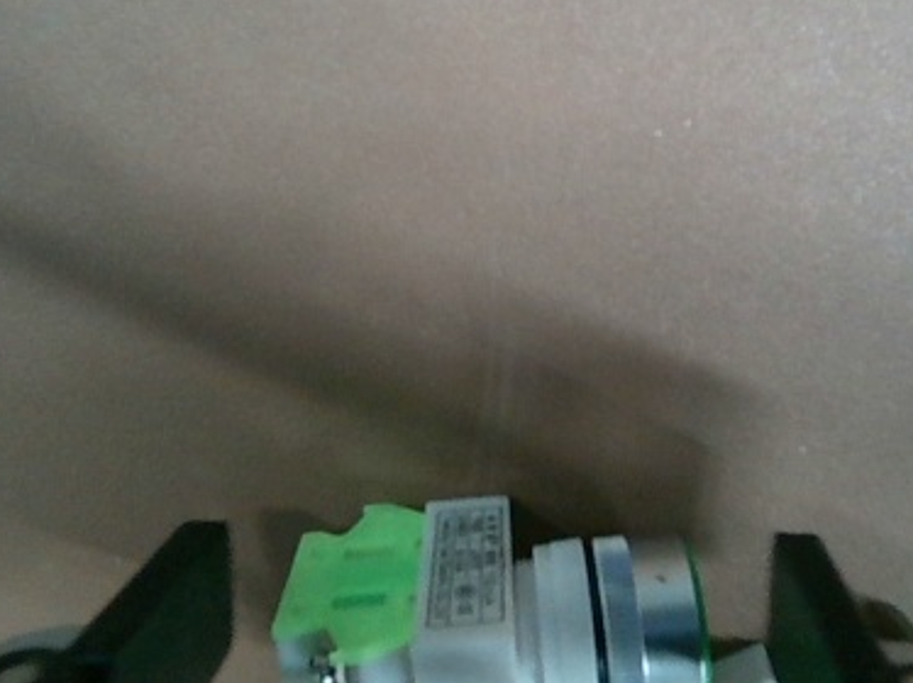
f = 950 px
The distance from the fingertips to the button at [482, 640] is 3.9 cm.
